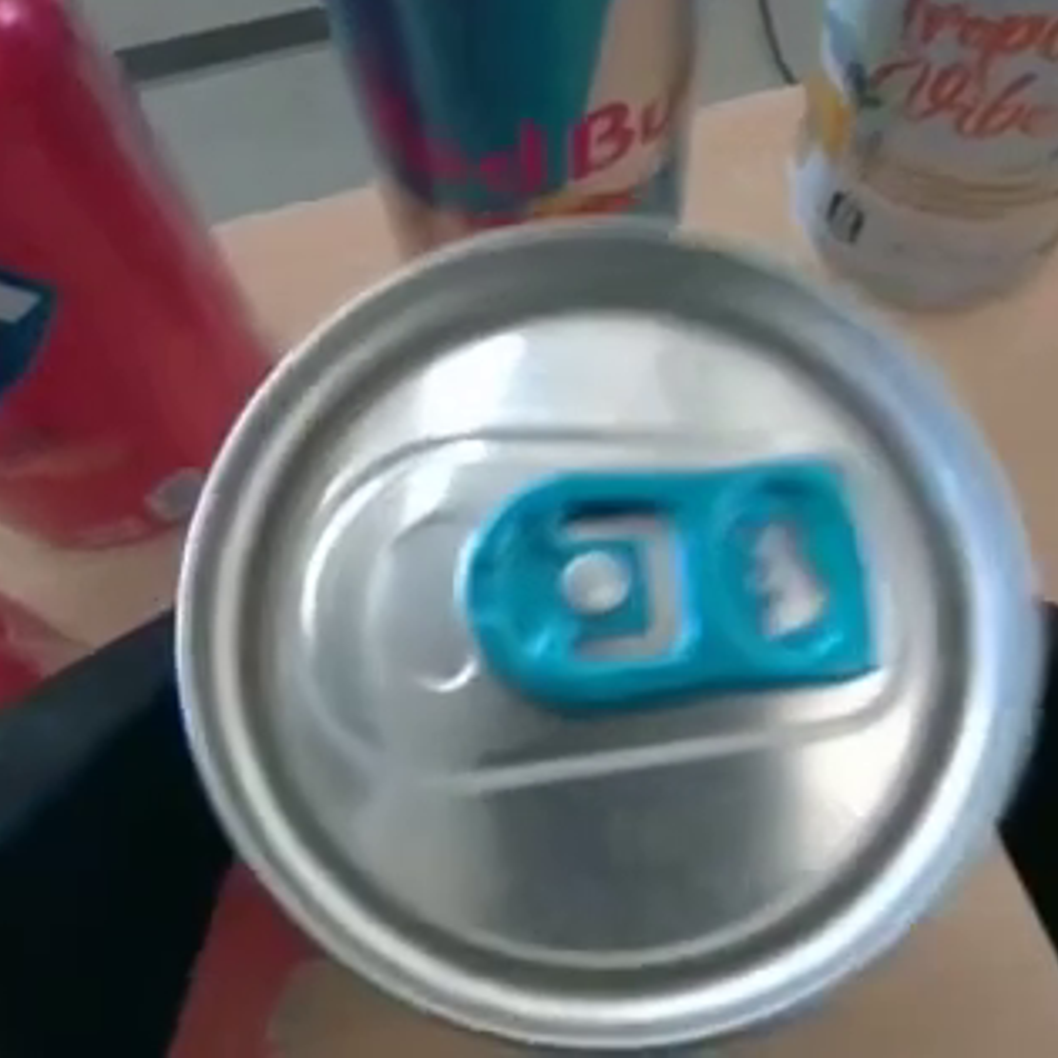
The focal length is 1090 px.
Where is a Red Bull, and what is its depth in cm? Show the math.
Position in the image: (485, 52)
Endpoints: (344, 52), (690, 52)
Size in pixels = 690 - 344 = 346 px
Real size ≈ 4.6 cm
Distance from the camera = focal length * real size / size in pixels = 1090 * 4.6 / 346 = 14.5 cm
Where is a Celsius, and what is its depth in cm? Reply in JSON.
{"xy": [1005, 52], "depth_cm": 15.8}
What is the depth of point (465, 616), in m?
0.07
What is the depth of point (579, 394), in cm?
8.3
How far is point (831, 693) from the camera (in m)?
0.07
